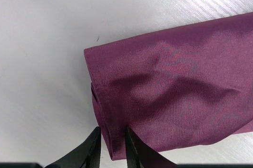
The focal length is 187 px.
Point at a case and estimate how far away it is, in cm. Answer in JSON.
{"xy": [178, 89], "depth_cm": 13.3}
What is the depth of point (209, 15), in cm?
12.6
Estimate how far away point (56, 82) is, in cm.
14.7
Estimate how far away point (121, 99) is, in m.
0.138
